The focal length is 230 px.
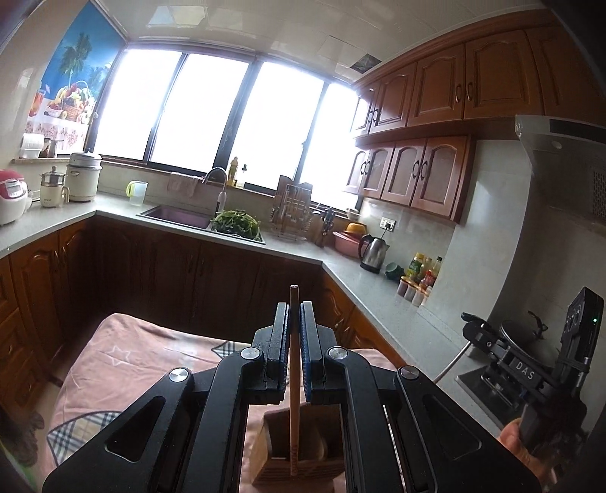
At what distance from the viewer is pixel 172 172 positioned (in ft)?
5.016

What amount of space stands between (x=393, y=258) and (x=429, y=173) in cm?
69.3

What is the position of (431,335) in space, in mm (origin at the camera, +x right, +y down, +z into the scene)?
(546, 340, 752)

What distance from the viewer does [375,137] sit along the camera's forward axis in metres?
1.422

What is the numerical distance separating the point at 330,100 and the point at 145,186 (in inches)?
67.58

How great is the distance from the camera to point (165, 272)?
1.203m

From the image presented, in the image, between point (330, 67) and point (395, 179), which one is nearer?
point (395, 179)

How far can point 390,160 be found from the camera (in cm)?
133.2

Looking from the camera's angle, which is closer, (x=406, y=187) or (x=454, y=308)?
(x=454, y=308)

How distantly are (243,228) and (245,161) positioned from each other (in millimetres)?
717

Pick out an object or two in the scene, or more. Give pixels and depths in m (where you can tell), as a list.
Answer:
- pink cloth (124, 365): 0.337 m
- wooden utensil holder (275, 452)
- dish rack (293, 208): 1.639 m
- long wooden chopstick (293, 379)

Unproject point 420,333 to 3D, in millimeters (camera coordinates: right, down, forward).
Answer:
(497, 323, 758)

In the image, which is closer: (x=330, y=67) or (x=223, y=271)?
(x=223, y=271)

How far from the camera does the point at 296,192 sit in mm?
1630

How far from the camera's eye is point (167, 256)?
117.8 cm

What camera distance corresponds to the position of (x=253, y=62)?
153.9 cm

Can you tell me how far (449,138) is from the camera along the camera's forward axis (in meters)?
0.855

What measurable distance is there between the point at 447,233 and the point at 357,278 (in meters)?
0.598
